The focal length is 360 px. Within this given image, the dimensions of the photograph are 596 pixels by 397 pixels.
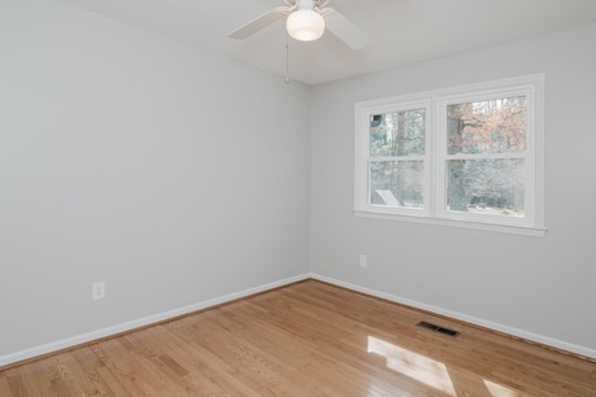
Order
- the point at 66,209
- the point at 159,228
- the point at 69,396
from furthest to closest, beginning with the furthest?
the point at 159,228 → the point at 66,209 → the point at 69,396

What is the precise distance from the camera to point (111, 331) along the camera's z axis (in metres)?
2.99

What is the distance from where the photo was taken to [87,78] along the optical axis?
9.24 ft

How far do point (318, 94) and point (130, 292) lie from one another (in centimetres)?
311

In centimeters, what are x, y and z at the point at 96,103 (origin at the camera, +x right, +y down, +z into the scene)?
(-158, -75, 286)

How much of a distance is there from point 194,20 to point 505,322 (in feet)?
11.8

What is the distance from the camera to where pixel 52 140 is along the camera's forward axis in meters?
2.66

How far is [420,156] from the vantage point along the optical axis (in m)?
3.73

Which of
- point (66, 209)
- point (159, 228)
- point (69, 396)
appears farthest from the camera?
point (159, 228)

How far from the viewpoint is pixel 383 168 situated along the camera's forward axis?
4.10 meters

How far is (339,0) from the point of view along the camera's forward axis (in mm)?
2449

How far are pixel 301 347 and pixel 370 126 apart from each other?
2564mm

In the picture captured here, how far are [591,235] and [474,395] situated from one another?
5.02 feet

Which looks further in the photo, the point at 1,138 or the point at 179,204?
the point at 179,204

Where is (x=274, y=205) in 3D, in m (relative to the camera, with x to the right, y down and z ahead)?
(-0.28, 0.09, 4.29)

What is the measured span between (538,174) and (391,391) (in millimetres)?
2074

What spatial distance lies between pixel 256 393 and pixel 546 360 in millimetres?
2141

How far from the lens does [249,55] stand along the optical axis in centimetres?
361

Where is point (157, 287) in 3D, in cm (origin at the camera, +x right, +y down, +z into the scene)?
(-127, 81, 328)

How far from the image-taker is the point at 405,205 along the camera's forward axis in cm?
389

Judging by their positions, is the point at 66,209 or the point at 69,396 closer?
the point at 69,396

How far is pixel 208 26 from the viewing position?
2965 mm

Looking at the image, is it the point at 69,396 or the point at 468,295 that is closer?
the point at 69,396
